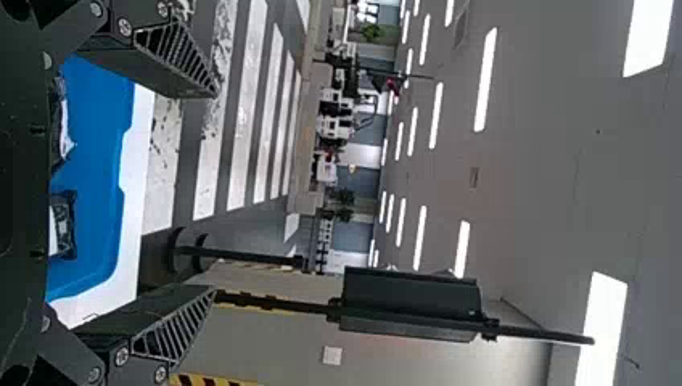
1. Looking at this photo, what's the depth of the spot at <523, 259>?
2.959 meters
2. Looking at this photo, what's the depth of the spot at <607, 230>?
2.068 meters
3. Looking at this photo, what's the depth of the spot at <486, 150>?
4.130 meters
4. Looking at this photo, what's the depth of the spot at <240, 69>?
3.219 meters
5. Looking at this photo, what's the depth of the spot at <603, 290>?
2.009 meters
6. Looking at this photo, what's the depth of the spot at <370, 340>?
2.450 meters
